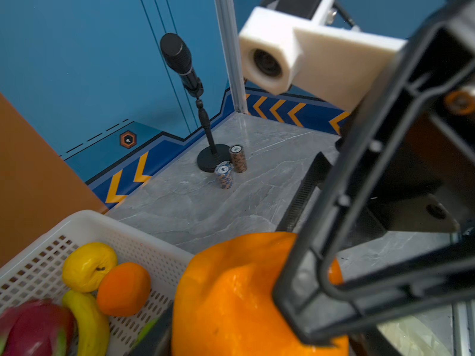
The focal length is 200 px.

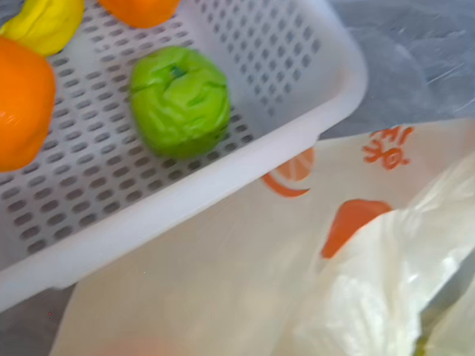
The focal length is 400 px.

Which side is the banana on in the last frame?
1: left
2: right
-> 1
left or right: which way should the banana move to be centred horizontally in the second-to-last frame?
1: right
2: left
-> 1
